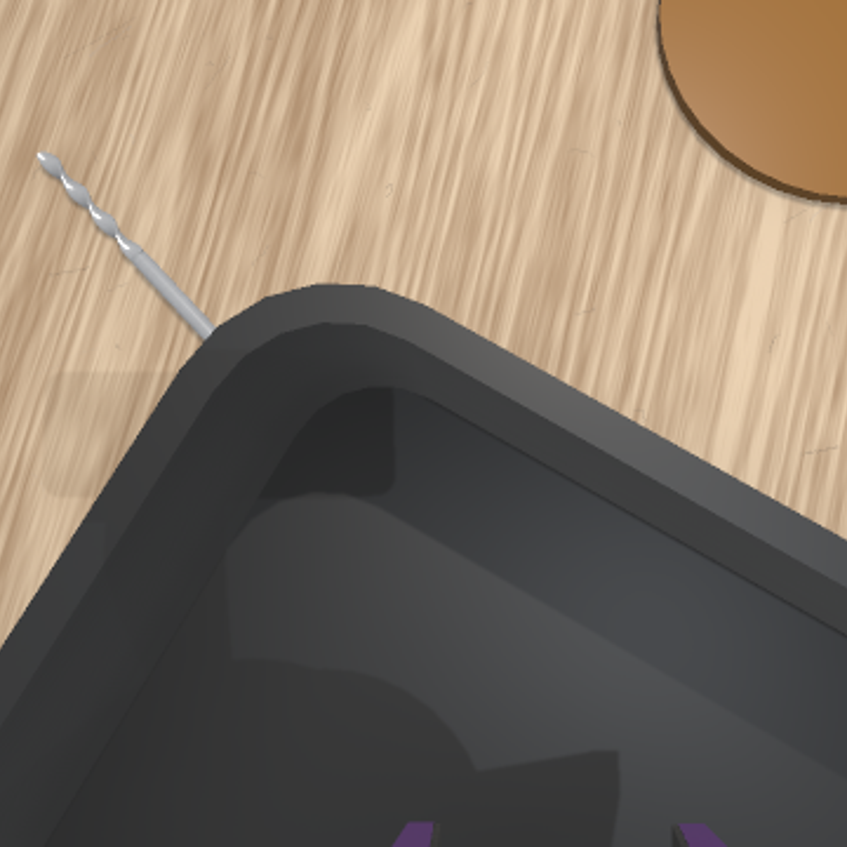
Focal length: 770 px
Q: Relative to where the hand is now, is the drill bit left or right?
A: left
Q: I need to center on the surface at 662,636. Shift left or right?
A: right
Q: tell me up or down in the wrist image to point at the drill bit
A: up
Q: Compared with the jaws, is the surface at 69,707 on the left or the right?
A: left
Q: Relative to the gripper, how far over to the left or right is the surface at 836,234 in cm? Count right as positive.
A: 7.4
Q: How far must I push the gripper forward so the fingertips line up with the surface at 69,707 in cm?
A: 0.5
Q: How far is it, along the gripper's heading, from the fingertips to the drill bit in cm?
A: 5.3
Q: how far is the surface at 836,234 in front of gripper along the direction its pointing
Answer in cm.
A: 5.9
